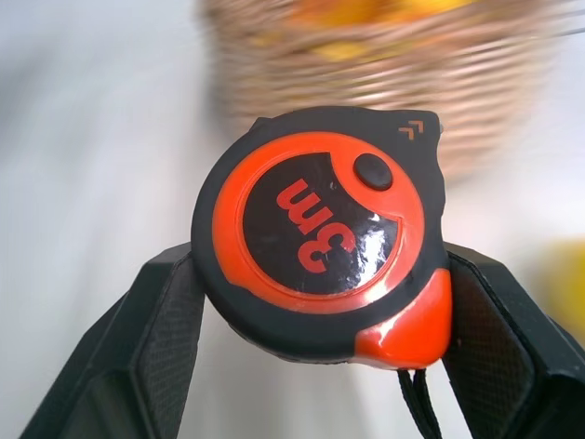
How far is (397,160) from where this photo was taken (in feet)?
0.287

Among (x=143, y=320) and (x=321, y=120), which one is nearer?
(x=143, y=320)

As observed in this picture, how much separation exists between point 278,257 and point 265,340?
1.7cm

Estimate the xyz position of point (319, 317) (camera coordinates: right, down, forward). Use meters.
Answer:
(0.005, 0.019, 0.072)

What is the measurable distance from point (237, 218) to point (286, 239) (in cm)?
1.3

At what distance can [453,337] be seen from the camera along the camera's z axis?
0.081 metres

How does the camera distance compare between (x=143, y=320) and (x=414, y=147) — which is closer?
(x=143, y=320)

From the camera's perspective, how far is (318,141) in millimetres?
89

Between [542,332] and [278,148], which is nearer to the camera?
[542,332]

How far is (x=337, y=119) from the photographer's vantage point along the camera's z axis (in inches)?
3.69

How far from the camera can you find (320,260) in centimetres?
7.6

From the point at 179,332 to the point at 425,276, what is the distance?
5.2cm

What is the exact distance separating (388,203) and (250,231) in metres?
0.031

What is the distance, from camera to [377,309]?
73 mm

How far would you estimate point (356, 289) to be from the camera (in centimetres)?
7.3

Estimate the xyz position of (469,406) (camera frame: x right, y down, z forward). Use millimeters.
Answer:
(36, 38, 75)

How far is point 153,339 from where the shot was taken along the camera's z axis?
2.46 inches

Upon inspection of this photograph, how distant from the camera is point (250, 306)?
0.075 m

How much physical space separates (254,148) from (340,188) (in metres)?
0.025

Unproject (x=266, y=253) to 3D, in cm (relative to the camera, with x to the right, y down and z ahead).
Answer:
(-0.6, 0.7, 7.8)
